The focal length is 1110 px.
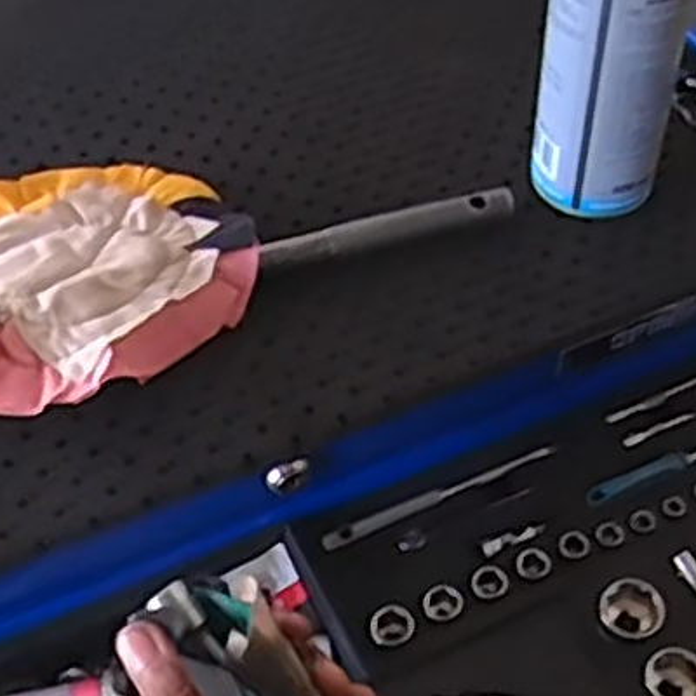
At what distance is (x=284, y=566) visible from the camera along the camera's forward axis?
53.8cm

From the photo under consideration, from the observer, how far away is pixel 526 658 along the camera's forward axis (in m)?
0.497

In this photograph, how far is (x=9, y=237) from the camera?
0.549 metres

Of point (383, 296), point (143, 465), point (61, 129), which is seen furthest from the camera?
point (61, 129)

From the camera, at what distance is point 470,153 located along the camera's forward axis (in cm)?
58.8

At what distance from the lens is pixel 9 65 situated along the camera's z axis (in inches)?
25.44

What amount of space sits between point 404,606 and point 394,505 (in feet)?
0.202

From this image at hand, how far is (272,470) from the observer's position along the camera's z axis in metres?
0.496

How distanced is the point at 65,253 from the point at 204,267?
2.53 inches

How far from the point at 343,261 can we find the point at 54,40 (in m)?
0.241

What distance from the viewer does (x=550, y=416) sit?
57.0cm

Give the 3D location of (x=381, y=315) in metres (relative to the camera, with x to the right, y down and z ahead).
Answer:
(0.017, -0.015, 0.527)

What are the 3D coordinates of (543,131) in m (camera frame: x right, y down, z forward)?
(0.096, -0.106, 0.541)

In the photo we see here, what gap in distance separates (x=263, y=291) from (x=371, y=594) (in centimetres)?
14.9

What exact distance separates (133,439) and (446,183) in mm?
208

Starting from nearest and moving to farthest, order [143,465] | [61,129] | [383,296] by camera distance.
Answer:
1. [143,465]
2. [383,296]
3. [61,129]

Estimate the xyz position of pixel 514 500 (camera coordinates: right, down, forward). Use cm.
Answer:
(8.4, 7.7, 55.4)

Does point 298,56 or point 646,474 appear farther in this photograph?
point 298,56

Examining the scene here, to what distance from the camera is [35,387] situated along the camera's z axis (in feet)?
1.601

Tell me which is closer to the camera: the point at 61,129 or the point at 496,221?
the point at 496,221

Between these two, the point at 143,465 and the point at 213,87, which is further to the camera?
the point at 213,87

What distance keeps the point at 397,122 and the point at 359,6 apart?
0.332 ft

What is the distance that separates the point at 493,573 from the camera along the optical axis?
1.704 ft
